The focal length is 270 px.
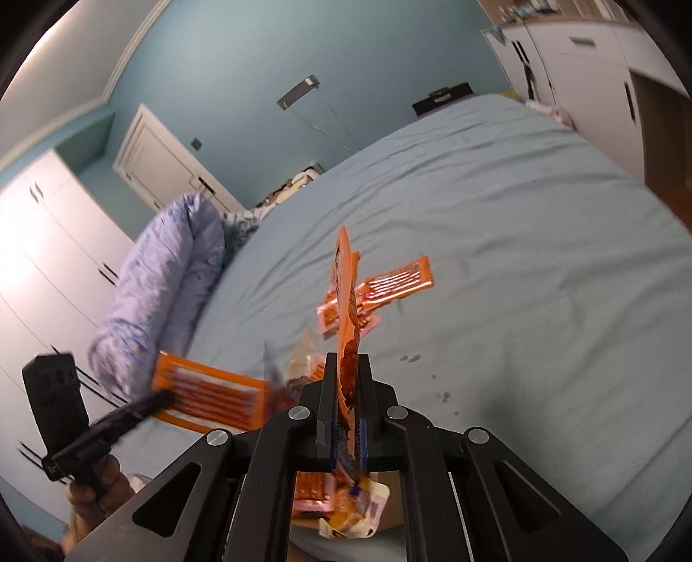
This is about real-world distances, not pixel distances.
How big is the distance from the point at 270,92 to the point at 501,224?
2.013 m

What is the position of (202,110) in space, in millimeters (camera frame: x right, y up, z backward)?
(-1207, 1502, -1722)

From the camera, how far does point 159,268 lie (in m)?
0.785

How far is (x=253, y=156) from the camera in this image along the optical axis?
201.2 cm

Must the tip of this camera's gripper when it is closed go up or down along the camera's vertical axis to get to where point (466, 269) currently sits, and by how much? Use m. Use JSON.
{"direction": "up", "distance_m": 0.058}

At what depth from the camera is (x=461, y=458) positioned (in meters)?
0.061

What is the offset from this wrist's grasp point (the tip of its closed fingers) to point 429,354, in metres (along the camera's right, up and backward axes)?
(0.089, -0.035, -0.145)

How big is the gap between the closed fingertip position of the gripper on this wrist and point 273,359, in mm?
337

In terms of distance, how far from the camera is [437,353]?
26.9cm

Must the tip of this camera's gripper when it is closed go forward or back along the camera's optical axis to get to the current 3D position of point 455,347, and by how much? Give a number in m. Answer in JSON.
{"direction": "forward", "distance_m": 0.131}

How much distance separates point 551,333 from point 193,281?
3.418 feet

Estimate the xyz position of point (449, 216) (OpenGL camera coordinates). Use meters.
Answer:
(0.168, 0.114, -0.404)

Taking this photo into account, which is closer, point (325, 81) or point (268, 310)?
point (268, 310)

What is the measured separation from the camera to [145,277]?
756 millimetres

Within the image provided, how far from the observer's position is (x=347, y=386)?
0.098 meters

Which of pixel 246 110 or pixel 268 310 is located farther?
pixel 246 110

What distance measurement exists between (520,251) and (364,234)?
1.019ft

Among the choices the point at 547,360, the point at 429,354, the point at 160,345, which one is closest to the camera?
the point at 547,360

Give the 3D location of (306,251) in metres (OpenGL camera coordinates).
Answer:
(-0.090, 0.086, -0.643)

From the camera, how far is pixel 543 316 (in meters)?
0.215

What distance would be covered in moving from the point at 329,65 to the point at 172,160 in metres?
1.831

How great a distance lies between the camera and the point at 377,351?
0.319 meters

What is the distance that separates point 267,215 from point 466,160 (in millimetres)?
945

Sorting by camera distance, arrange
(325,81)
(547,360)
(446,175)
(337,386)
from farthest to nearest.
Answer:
(325,81), (446,175), (547,360), (337,386)

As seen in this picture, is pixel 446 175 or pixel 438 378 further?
pixel 446 175

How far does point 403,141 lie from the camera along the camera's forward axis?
79.6 centimetres

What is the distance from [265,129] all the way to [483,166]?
1.941m
